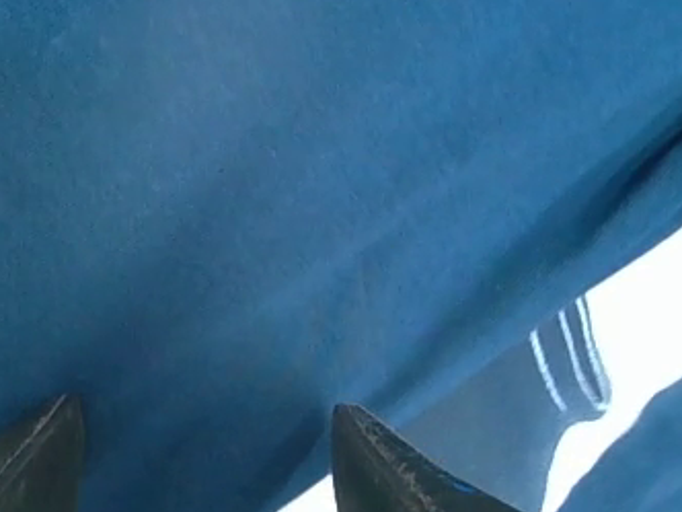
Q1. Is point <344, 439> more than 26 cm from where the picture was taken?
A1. nope

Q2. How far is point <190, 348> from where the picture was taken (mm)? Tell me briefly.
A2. From where the picture was taken, point <190, 348> is about 144 mm away.

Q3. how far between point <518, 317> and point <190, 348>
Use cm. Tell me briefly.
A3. Straight-line distance, point <518, 317> to point <190, 348>: 7 cm.

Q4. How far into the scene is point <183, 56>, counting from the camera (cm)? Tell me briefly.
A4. The distance from the camera to point <183, 56> is 13 cm.

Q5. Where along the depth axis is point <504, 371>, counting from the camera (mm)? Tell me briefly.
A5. The camera sees point <504, 371> at a depth of 186 mm.

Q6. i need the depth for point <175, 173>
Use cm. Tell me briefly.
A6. The depth of point <175, 173> is 13 cm.

